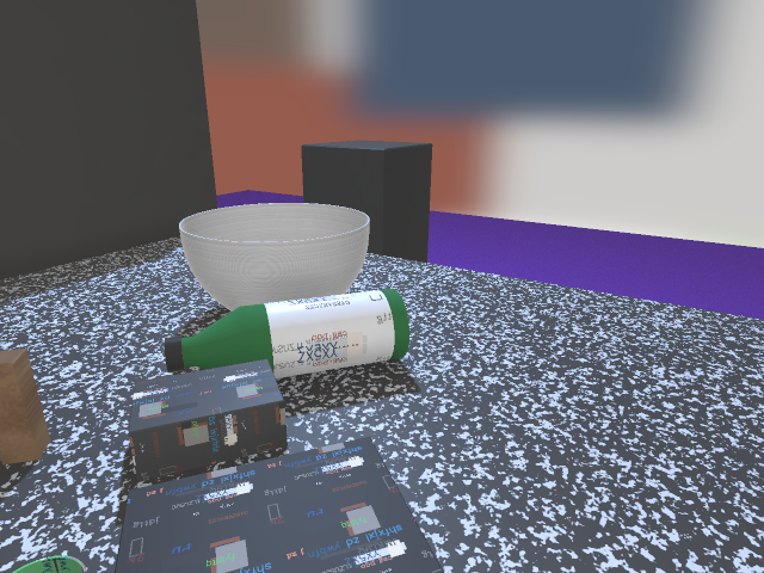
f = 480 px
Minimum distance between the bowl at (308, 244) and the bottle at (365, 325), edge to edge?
1 inch.
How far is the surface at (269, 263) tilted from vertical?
5 deg.
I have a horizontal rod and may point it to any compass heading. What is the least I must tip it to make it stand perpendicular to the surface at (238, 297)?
29 deg.
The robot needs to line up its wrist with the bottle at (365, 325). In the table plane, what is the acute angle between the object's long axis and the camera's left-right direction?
20 deg.
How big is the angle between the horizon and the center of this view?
20 deg.
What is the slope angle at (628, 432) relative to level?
0 deg.
